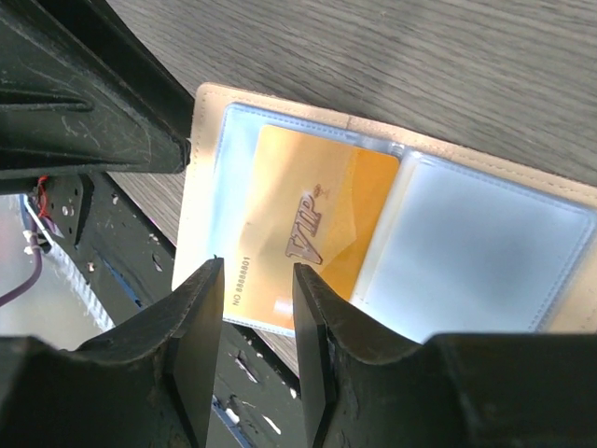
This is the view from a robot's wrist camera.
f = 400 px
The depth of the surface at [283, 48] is 19 cm.
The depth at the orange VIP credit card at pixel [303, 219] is 17 cm.
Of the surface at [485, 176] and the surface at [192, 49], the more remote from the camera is the surface at [192, 49].
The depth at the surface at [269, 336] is 22 cm.
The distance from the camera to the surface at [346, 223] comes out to 16 cm.
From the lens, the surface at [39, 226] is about 39 cm away.
